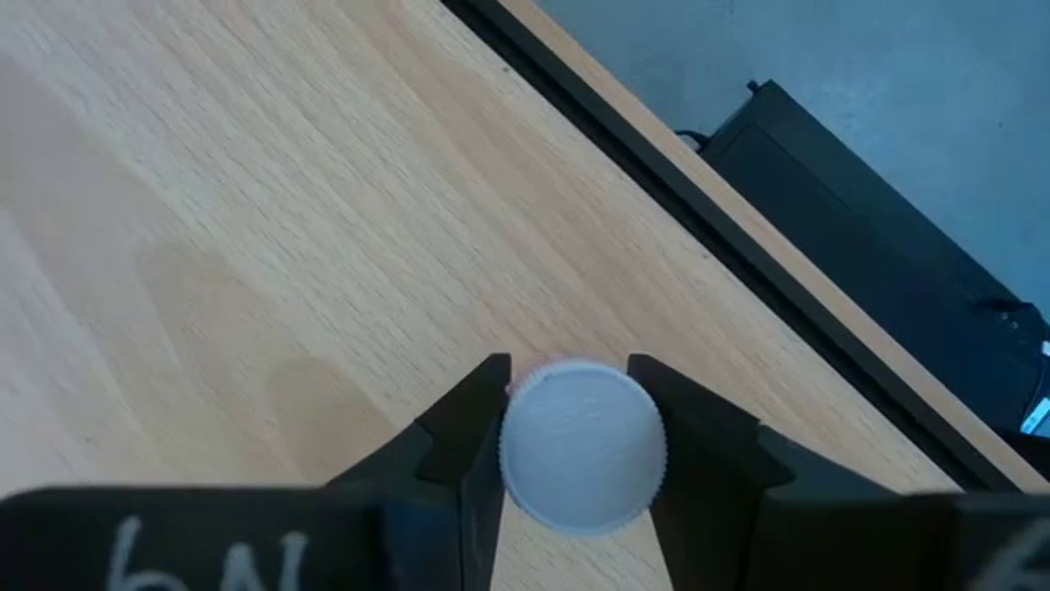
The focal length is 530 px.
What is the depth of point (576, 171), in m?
0.143
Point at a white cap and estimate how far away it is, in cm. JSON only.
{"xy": [581, 434], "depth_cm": 8.6}
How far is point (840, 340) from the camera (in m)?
0.158
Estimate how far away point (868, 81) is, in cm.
104.9
